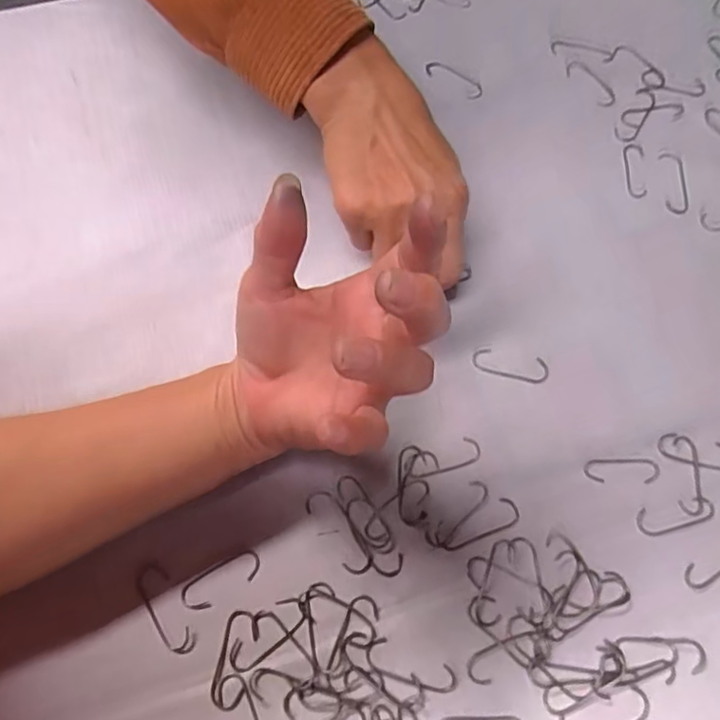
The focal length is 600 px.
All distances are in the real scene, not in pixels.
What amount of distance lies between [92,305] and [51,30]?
233 millimetres

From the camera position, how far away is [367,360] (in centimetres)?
18.5

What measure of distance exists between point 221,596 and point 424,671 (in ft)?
0.344

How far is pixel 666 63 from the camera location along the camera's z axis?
0.437m

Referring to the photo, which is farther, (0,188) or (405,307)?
(0,188)

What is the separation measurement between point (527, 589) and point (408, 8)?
416 millimetres

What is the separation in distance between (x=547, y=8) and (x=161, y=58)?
11.32 inches

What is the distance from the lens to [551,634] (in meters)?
0.294

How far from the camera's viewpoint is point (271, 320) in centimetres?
25.8

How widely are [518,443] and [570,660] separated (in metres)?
0.109

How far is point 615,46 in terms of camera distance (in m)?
0.442

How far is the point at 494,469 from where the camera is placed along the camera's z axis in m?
0.324

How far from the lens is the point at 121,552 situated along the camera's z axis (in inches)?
11.95

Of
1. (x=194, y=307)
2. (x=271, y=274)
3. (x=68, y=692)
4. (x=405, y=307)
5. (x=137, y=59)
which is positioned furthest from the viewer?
(x=137, y=59)

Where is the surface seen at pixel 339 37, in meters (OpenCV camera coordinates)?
(-0.010, -0.160, 0.297)

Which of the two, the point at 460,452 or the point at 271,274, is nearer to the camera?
the point at 271,274

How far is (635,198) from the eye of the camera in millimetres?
394

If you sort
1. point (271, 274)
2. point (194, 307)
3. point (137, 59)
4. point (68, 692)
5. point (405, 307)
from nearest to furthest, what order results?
point (405, 307) < point (271, 274) < point (68, 692) < point (194, 307) < point (137, 59)

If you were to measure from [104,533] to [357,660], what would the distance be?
5.27 inches

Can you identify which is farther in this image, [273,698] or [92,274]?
[92,274]

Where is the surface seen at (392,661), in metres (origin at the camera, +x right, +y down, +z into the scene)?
(0.016, 0.145, 0.288)

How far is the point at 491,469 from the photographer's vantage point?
0.324 m

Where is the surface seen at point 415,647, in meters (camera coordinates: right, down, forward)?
(0.027, 0.140, 0.291)
